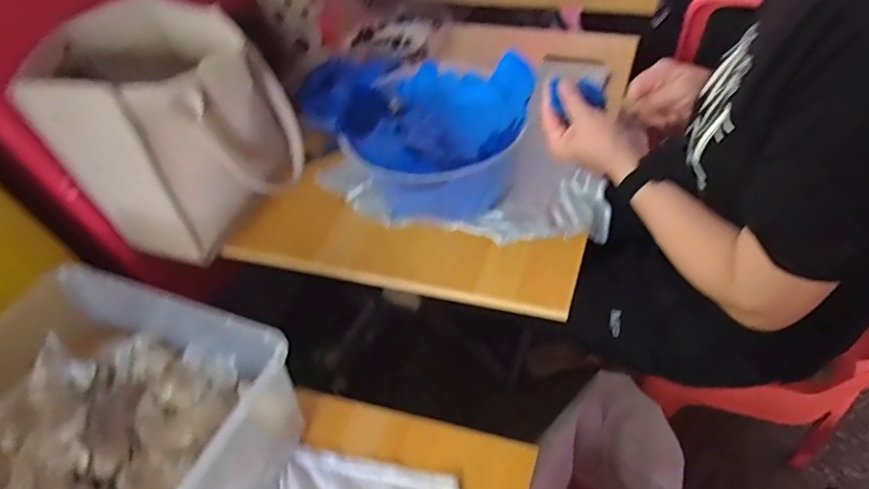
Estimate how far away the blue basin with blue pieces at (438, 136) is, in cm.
66.4
